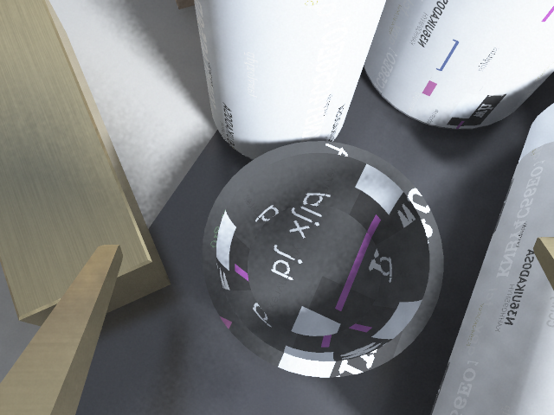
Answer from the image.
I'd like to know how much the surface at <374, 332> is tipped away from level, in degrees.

66

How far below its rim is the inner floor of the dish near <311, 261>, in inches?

1.0

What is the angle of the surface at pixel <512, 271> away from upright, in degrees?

22

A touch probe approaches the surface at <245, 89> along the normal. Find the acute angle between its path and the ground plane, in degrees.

0

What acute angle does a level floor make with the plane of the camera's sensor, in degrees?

19

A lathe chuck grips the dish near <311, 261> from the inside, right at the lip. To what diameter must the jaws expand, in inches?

2.6

